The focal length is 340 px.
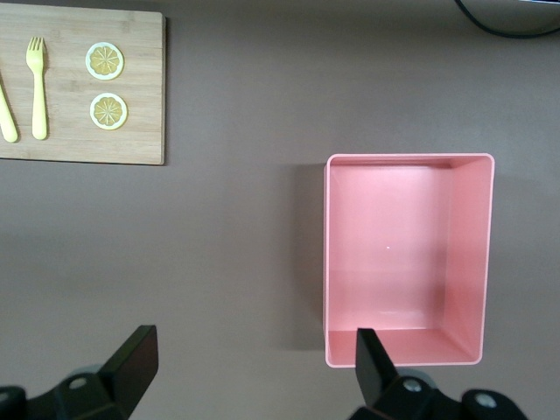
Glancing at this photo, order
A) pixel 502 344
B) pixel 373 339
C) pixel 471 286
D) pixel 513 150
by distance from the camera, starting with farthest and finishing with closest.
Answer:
pixel 502 344, pixel 513 150, pixel 471 286, pixel 373 339

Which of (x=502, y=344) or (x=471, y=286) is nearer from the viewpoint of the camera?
(x=471, y=286)

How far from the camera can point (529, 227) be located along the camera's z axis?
0.596m

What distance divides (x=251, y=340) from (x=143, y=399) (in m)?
0.229

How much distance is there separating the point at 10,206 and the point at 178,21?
42.2 centimetres

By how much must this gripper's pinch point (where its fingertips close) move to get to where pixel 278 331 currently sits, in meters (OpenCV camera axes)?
(0.005, 0.156, 0.444)

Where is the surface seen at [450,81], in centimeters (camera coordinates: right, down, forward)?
(28.3, -21.9, 56.7)

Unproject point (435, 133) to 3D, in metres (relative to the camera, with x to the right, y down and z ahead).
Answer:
(0.261, -0.133, 0.575)

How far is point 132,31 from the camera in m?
0.535

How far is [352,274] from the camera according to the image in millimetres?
599

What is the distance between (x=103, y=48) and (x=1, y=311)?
489mm

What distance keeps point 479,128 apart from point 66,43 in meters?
0.694

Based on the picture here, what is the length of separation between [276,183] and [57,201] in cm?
37.7

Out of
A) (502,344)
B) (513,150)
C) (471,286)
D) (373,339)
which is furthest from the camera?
(502,344)

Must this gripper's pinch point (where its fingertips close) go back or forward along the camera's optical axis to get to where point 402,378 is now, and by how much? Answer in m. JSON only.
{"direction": "back", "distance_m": 0.054}

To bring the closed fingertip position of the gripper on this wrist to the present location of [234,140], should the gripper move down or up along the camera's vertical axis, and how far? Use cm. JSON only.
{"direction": "up", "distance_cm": 17.9}

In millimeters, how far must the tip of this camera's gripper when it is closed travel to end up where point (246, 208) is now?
428

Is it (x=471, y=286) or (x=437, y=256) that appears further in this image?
(x=437, y=256)

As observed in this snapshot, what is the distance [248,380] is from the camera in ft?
2.025

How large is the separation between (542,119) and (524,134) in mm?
38

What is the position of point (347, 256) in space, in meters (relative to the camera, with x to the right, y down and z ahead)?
(0.115, 0.080, 0.596)

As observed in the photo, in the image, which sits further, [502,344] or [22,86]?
[502,344]

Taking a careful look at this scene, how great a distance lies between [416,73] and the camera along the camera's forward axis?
22.21 inches

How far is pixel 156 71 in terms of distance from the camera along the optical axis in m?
0.542

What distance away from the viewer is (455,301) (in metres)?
0.577

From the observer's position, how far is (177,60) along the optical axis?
0.555m

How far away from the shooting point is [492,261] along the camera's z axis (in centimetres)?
60.1
